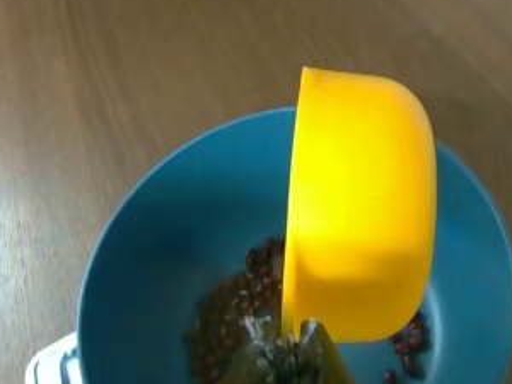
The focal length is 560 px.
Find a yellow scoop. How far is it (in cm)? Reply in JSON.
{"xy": [362, 176], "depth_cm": 11.2}
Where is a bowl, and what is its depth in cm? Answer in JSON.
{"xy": [200, 212], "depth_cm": 27.7}
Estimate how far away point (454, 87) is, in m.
0.396
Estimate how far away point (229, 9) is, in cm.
49.5
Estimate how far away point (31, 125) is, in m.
0.439
